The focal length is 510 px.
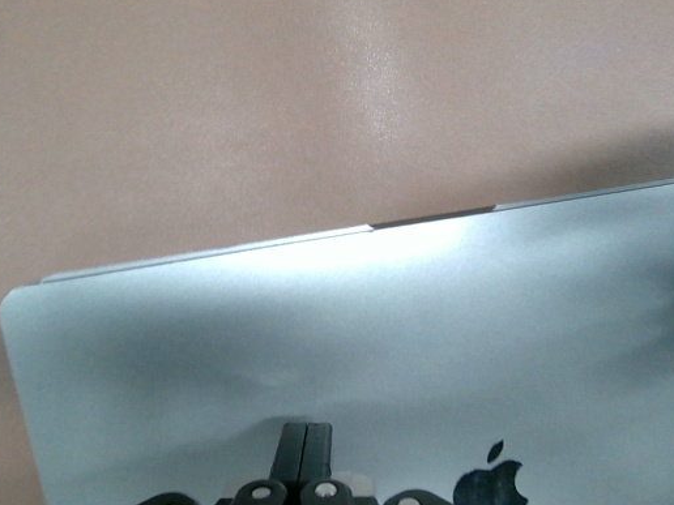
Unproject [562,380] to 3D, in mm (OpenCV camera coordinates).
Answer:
(90, 51, 201)

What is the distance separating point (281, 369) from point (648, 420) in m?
0.154

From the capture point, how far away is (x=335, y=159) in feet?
0.646

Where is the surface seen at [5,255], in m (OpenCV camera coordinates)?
(-0.118, 0.001, 0.179)

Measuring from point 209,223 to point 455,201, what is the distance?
0.097 metres

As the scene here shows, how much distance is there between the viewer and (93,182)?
183 millimetres

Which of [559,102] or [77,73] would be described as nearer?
[77,73]

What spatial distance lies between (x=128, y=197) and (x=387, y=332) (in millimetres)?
108

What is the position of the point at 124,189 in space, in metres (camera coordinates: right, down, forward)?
(-0.077, -0.023, 0.185)

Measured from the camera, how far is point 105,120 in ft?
0.600

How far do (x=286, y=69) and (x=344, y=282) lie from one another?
0.084 metres

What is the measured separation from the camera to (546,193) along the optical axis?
0.212 metres

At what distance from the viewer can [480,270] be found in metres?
0.196

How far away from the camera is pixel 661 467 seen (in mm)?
210

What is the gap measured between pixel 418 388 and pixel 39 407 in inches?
5.36

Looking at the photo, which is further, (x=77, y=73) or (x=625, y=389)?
(x=625, y=389)

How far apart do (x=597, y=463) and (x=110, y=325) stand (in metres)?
0.199

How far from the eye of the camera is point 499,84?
207 mm

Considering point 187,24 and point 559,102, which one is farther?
point 559,102

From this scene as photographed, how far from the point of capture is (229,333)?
185mm

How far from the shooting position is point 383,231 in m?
0.190
